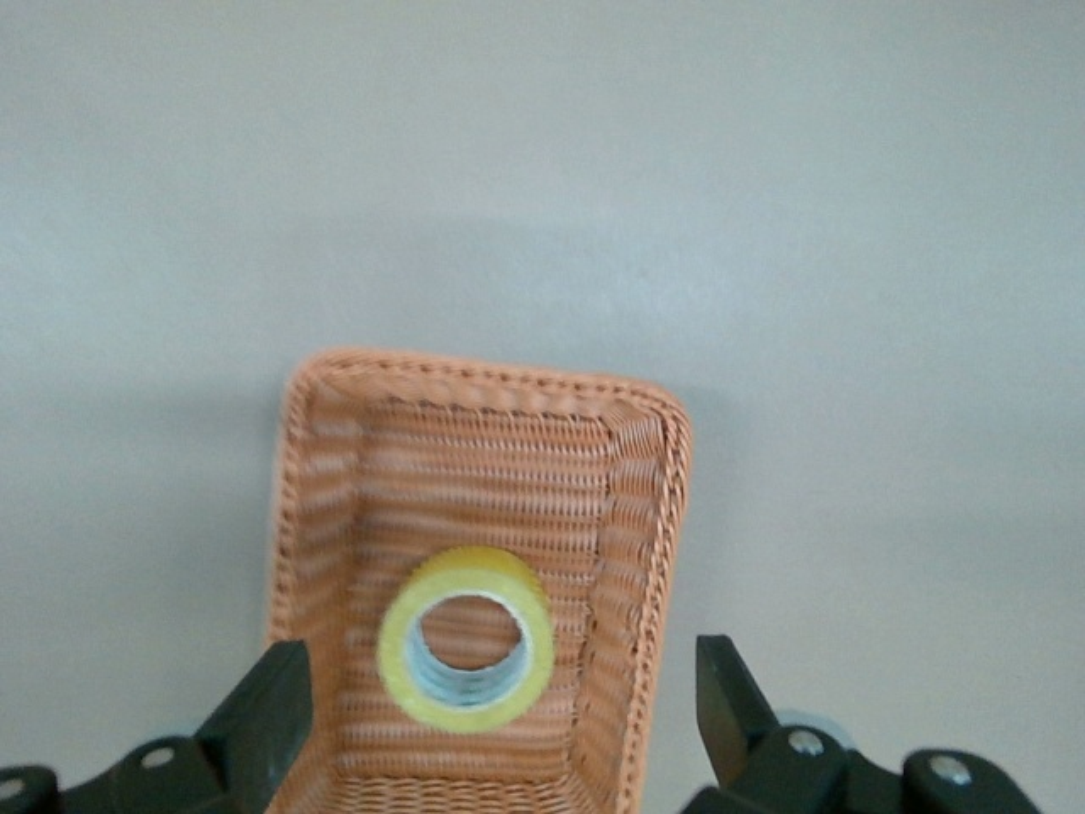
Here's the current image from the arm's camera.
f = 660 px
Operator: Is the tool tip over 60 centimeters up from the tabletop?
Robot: nope
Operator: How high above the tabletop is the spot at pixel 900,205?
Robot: around 0.0 centimeters
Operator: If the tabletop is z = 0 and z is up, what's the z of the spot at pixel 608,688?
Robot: around 2.8 centimeters
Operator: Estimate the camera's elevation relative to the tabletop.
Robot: around 44.2 centimeters
